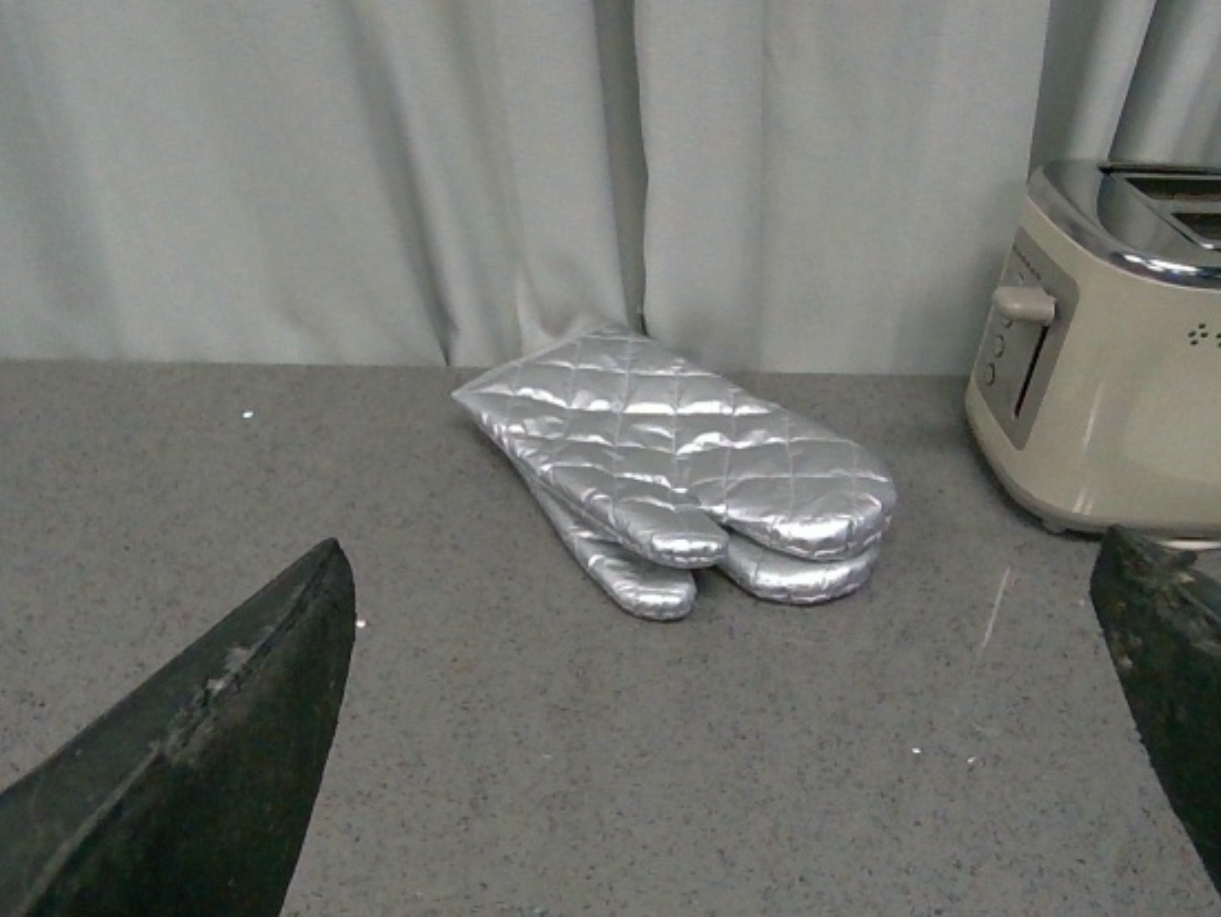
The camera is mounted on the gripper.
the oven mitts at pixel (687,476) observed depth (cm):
52.8
